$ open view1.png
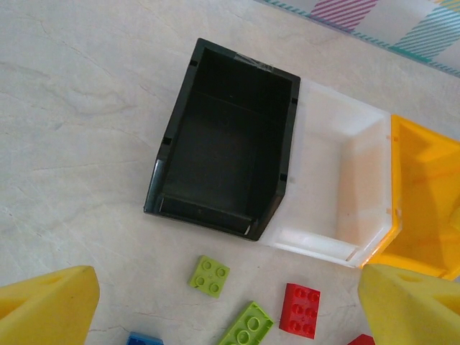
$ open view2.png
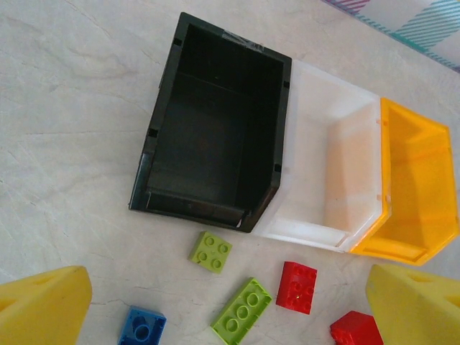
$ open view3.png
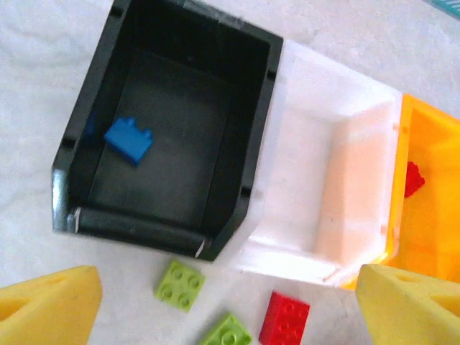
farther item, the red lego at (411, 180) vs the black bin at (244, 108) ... red lego
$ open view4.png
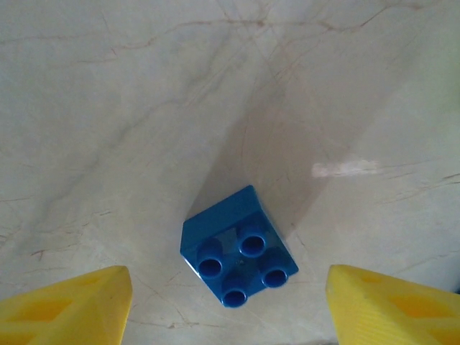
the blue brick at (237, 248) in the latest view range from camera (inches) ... 3.7
